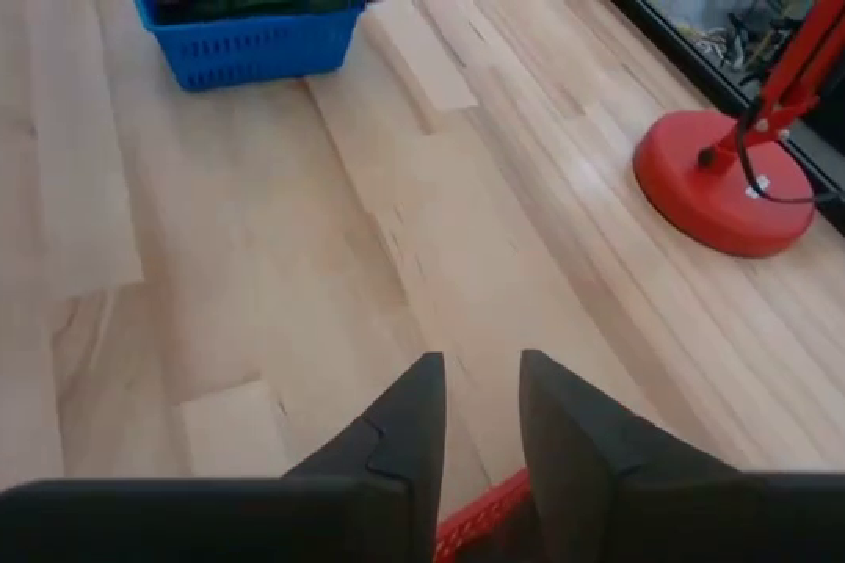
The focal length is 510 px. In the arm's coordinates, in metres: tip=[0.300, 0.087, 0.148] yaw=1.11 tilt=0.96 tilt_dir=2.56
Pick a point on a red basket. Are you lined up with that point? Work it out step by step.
Red basket: pixel (478, 518)
Where the gripper would land if lowered vertically: (404, 510)
Gap right in the picture: about 0.024 m
Gap up in the picture: about -0.010 m
Picture right, in the arm's axes = (cos(yaw), sin(yaw)) = (cos(1.11), sin(1.11)) = (0.445, 0.896)
Picture up, in the arm's axes = (-sin(yaw), cos(yaw)) = (-0.896, 0.445)
Move = gap right * picture right + gap up * picture up = 0.024 * (0.445, 0.896) + (-0.010) * (-0.896, 0.445) = (0.020, 0.017) m
Goal = tip + move = (0.300, 0.087) + (0.020, 0.017) = (0.320, 0.104) m
Distance to move = sqrt(0.020^2 + 0.017^2) = 0.026 m
Lined up (within 0.02 m)? 0.026 >= 0.02, so no
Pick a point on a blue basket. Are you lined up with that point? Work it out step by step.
Blue basket: pixel (262, 47)
Where the gripper would land if lowered vertically: (404, 510)
Gap right in the picture: about -0.119 m
Gap up in the picture: about 0.297 m
Picture right, in the arm's axes = (cos(yaw), sin(yaw)) = (cos(1.11), sin(1.11)) = (0.445, 0.896)
Picture up, in the arm's axes = (-sin(yaw), cos(yaw)) = (-0.896, 0.445)
Move = gap right * picture right + gap up * picture up = -0.119 * (0.445, 0.896) + 0.297 * (-0.896, 0.445) = (-0.319, 0.026) m
Goal = tip + move = (0.300, 0.087) + (-0.319, 0.026) = (-0.019, 0.113) m
Distance to move = sqrt((-0.319)^2 + 0.026^2) = 0.320 m
Lined up (within 0.02 m)? 0.320 >= 0.02, so no
